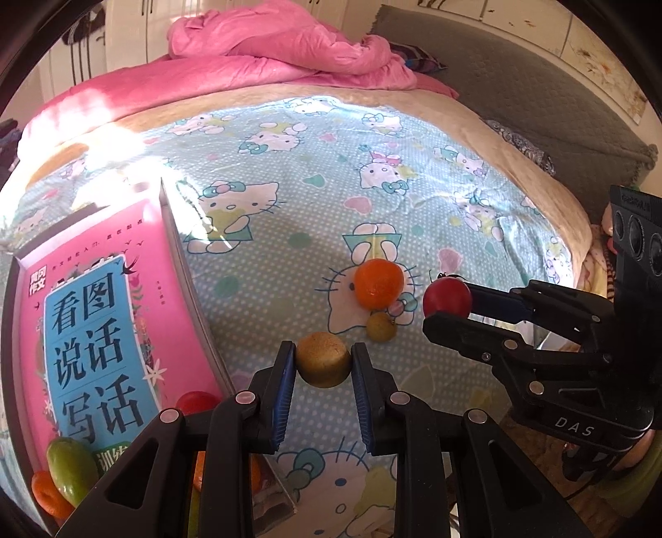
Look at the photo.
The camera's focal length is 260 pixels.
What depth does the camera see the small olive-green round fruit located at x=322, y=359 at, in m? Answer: 0.106 meters
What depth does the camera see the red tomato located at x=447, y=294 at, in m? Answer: 0.127 meters
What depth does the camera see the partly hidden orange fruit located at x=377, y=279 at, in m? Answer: 0.192 meters
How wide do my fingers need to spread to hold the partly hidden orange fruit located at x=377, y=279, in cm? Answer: 4.0 centimeters
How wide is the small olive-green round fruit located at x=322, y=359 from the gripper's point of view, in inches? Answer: 0.9 inches
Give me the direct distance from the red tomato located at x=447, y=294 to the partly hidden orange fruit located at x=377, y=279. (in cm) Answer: 7.0 centimeters
